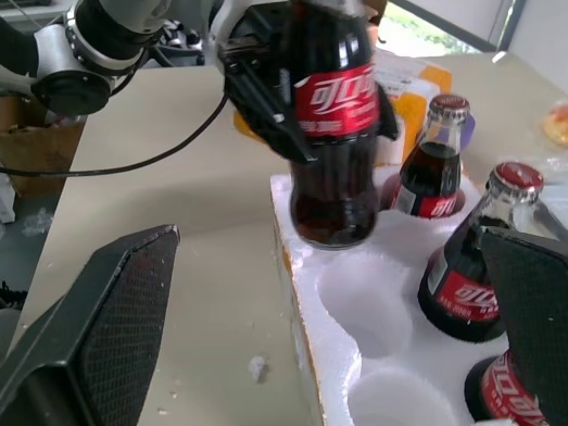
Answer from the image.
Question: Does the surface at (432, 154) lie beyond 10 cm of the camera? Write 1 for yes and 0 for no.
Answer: 1

